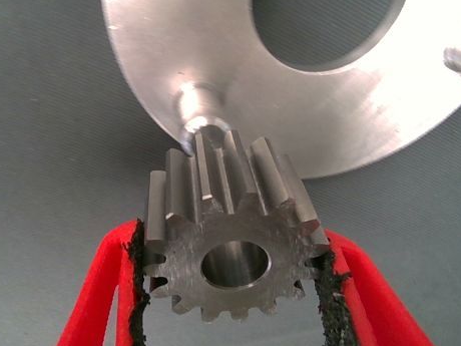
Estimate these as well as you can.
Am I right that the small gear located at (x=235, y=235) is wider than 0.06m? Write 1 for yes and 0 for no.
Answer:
0
